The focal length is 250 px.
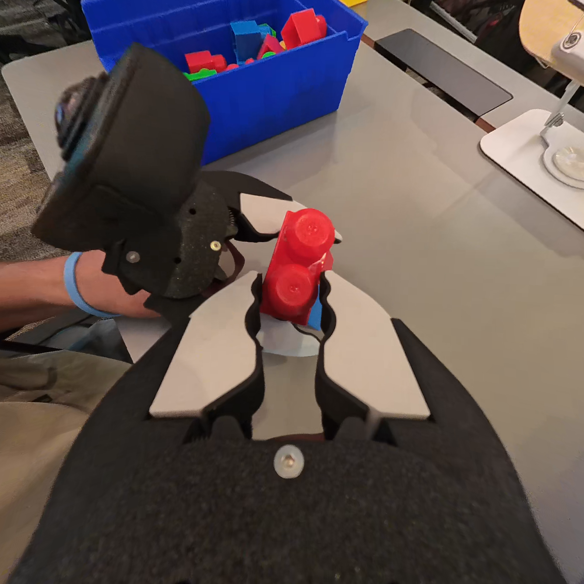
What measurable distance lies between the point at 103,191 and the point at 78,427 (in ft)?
0.881

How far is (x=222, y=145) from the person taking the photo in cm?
32.9

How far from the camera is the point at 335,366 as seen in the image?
0.074 metres

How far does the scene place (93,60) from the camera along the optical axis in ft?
1.377

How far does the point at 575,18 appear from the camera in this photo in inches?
9.51

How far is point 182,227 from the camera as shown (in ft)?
0.454

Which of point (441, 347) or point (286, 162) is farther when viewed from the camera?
point (286, 162)

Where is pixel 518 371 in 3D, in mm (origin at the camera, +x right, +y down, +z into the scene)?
(232, 81, 250)

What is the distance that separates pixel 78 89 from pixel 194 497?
3.76 inches

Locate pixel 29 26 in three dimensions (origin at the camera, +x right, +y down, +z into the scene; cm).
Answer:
(-187.6, -189.6, 174.8)

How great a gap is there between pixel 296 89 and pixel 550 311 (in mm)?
405

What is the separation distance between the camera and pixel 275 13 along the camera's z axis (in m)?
0.401

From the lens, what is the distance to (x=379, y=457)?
50 millimetres

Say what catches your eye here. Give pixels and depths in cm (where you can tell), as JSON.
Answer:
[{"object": "dark panel", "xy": [442, 72], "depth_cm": 44.0}, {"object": "blue bin", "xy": [268, 104], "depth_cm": 31.3}, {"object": "red two-stud block", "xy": [293, 278], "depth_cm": 12.1}, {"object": "blue block", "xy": [316, 312]}]

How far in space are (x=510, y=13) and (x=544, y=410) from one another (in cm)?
217.0

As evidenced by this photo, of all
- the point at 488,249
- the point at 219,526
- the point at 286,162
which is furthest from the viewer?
the point at 286,162

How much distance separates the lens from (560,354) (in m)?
0.258

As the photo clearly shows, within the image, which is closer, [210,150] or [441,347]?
[441,347]
